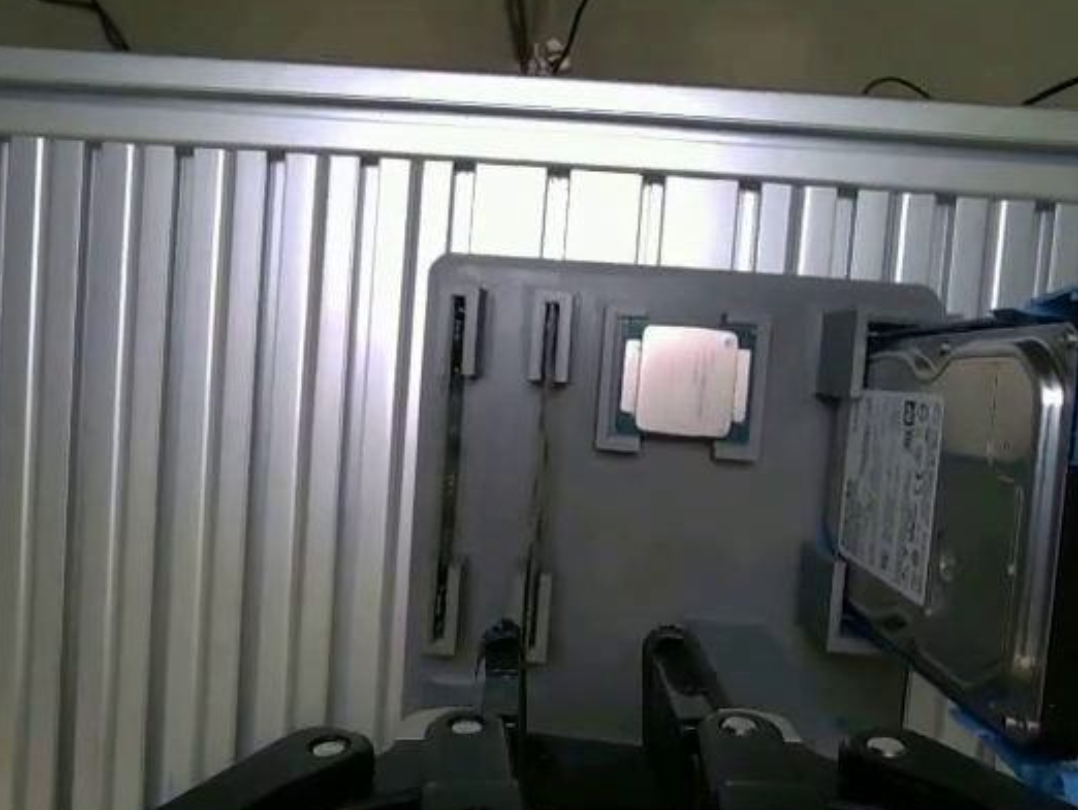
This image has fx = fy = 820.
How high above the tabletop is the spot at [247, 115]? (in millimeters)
0 millimeters.

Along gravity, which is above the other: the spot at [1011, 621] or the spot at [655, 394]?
The spot at [1011, 621].

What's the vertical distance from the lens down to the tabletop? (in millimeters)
341 millimeters.

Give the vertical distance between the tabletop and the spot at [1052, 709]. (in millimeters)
158 millimeters.

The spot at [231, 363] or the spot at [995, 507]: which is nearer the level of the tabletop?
The spot at [231, 363].

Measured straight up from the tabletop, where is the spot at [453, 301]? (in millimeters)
32 millimeters.

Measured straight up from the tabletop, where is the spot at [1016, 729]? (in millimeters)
152 millimeters.

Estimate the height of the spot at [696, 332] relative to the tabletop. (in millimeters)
23 millimeters.

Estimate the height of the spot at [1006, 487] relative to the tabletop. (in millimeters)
142 millimeters.

